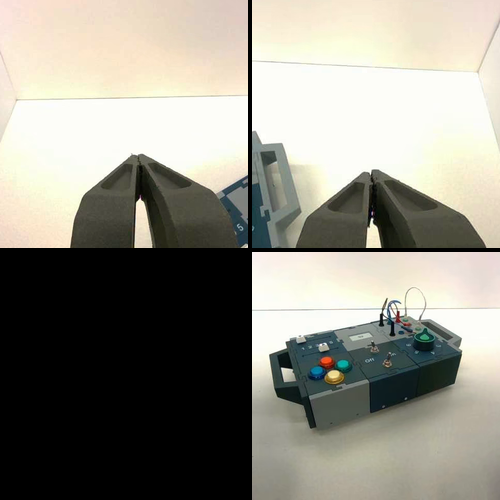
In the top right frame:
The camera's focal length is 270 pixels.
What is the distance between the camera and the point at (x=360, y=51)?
59.2 centimeters
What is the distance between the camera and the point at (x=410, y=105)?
59.4 centimeters
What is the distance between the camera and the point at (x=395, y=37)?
57.3 centimeters
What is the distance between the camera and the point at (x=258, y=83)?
52.6 centimeters
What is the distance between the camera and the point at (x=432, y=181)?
49.1 centimeters
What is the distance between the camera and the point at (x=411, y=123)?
56.5 centimeters
